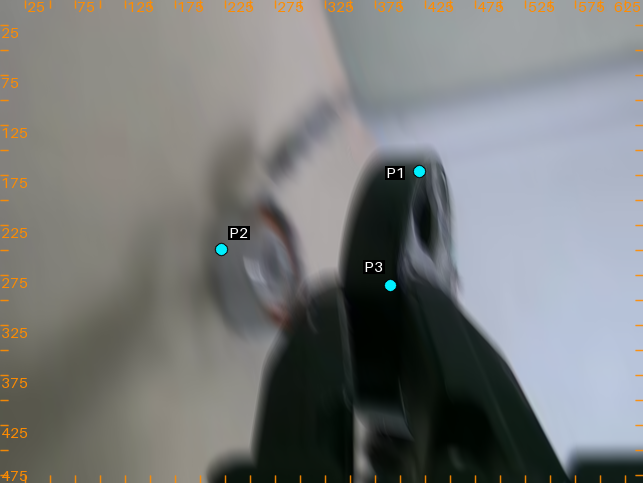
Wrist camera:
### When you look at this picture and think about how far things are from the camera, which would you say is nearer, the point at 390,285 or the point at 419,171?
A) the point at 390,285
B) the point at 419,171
A) the point at 390,285

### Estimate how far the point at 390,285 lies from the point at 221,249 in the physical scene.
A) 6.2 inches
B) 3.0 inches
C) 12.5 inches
A) 6.2 inches

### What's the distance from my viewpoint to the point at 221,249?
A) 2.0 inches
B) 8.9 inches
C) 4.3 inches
B) 8.9 inches

